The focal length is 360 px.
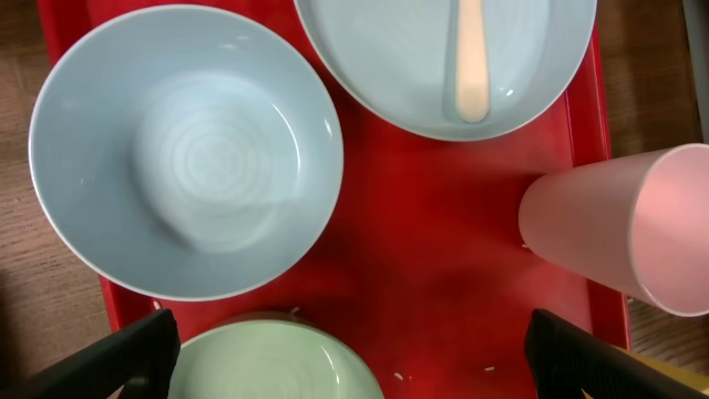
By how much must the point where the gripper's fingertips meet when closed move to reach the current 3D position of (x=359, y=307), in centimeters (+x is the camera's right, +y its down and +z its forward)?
(0.4, 2.9, 11.6)

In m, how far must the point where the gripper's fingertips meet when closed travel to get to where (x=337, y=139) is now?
0.085

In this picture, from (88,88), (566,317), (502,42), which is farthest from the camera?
(566,317)

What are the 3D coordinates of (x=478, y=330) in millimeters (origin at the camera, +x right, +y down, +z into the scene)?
(79, 83, 230)

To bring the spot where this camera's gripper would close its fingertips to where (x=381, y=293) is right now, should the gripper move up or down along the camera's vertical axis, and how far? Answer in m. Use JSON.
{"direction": "down", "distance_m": 0.021}

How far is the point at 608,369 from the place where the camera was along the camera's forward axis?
0.215 ft

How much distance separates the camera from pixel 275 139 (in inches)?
7.72

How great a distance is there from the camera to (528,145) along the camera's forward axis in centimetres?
23.3

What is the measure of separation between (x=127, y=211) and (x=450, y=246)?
0.583 ft

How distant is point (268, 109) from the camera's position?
7.67 inches

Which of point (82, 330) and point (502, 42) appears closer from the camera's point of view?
point (82, 330)

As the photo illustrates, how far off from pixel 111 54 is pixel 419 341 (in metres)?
0.216

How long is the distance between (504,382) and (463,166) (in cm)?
14.6

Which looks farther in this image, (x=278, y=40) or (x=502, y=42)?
(x=502, y=42)

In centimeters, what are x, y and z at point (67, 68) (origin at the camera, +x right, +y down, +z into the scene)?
(-10.9, -5.0, 13.5)

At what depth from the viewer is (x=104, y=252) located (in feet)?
0.478

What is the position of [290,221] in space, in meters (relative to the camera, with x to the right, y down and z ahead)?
(-0.033, 0.010, 0.185)

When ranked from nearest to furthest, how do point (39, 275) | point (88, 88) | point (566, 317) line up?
1. point (88, 88)
2. point (39, 275)
3. point (566, 317)

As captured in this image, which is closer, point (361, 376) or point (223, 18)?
point (223, 18)

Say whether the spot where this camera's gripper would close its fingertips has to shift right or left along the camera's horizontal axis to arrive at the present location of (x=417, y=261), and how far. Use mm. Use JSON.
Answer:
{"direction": "right", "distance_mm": 39}

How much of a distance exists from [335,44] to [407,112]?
0.055 m

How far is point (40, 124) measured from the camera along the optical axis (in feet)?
0.435

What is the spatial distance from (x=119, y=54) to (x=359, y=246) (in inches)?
5.80

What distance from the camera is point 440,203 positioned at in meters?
0.220

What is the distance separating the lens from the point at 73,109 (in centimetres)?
14.4

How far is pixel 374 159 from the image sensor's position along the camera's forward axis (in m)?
0.210

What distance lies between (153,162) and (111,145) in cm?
2.0
